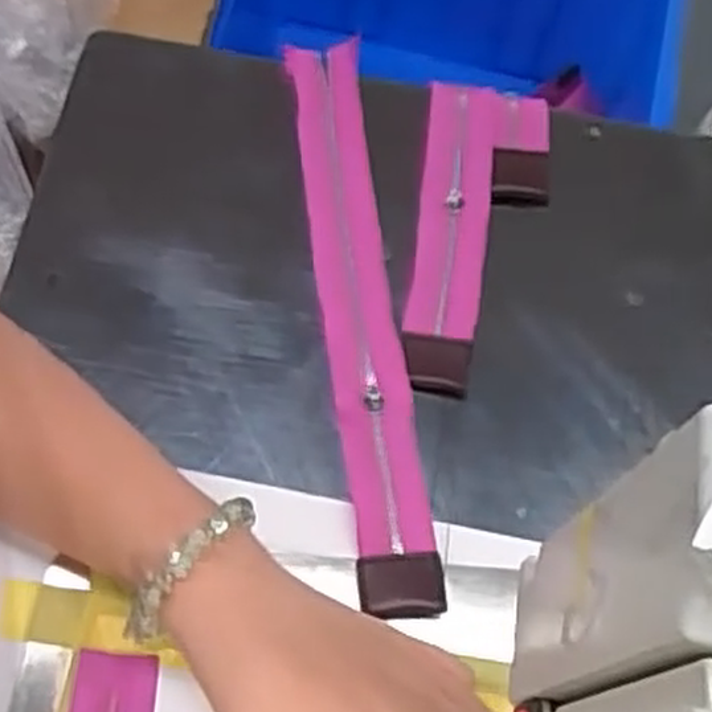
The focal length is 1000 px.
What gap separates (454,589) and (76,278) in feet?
0.73

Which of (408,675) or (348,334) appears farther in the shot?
(348,334)

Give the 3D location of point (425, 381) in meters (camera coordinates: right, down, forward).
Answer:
(0.031, 0.012, 0.457)

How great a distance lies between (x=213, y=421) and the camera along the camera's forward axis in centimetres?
43.9

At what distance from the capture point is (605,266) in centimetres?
50.1

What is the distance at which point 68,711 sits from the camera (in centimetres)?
38.1

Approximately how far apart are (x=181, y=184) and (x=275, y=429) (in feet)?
0.45

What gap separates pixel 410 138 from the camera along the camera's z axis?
0.51 m

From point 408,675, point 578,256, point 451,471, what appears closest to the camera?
point 408,675

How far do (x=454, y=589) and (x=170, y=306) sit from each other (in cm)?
18.2

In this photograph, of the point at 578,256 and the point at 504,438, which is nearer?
the point at 504,438

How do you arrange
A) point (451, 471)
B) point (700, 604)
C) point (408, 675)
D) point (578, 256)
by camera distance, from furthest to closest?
point (578, 256) > point (451, 471) > point (408, 675) > point (700, 604)

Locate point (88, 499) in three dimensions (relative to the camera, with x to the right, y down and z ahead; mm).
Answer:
(-100, 54, 365)

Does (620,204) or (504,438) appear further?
(620,204)

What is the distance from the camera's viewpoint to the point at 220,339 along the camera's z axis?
45.9 centimetres

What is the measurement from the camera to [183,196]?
0.49 m

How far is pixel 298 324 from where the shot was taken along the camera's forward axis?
466 millimetres

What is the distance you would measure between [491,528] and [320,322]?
0.12 metres

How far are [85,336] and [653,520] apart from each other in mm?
310

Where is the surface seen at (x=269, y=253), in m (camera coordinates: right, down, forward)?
(-0.042, -0.049, 0.480)

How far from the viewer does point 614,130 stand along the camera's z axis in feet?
1.75

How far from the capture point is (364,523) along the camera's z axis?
42.6 cm

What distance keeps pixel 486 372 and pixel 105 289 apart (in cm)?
18.2
